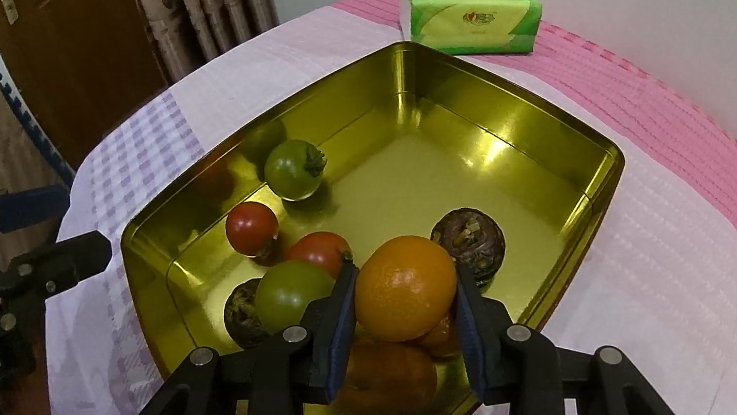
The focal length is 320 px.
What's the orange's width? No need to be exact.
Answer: approx. 3 centimeters
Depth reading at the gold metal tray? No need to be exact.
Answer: approx. 19 centimeters
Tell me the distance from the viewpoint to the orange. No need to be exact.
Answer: approx. 10 centimeters
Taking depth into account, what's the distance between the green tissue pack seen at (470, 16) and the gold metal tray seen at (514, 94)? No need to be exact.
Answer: approx. 13 centimeters
